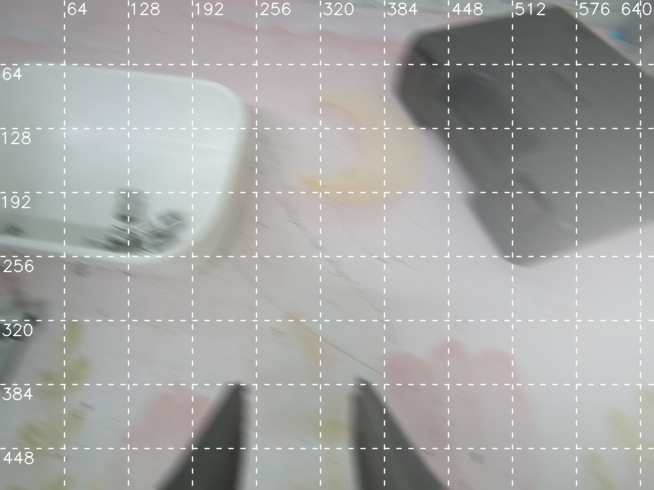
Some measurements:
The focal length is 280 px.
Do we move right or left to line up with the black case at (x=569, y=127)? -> The black case at (x=569, y=127)? right.
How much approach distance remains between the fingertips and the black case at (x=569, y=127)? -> Something like 180mm.
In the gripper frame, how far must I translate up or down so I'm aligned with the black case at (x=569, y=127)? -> Approximately 65mm up.
